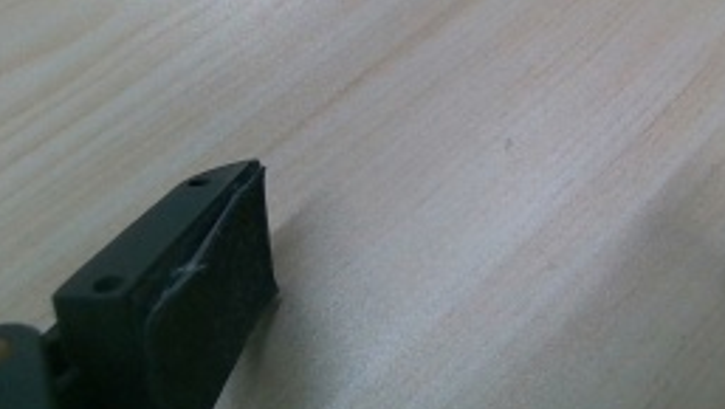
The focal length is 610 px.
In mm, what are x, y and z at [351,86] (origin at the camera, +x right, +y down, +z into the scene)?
(-2, -24, 125)

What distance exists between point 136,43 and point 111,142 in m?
0.024

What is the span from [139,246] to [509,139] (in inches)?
2.76

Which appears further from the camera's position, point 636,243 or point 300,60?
point 300,60

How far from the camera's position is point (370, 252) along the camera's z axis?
0.111 meters

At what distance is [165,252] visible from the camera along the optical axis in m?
0.071

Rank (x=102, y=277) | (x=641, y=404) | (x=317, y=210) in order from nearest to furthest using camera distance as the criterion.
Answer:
(x=102, y=277) → (x=641, y=404) → (x=317, y=210)

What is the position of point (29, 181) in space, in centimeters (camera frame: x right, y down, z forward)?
(-6.2, -0.5, 12.6)

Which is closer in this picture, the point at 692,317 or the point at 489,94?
the point at 692,317

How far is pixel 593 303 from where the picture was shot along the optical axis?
0.102 meters

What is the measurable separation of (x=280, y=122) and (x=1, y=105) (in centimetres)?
5.8

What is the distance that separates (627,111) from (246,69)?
78 mm

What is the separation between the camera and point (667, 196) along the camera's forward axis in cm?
10.7

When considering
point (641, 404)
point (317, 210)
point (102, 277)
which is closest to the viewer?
point (102, 277)

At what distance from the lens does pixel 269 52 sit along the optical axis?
13.1cm

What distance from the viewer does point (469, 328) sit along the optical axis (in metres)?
0.103

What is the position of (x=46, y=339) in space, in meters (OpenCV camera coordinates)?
(-0.032, 0.014, 0.070)

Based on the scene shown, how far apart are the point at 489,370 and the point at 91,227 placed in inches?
2.99

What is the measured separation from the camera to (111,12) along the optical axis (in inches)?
5.56

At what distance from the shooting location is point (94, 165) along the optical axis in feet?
0.412

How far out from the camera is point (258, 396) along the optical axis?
0.105m

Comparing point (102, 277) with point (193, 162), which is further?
point (193, 162)

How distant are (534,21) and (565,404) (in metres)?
0.077
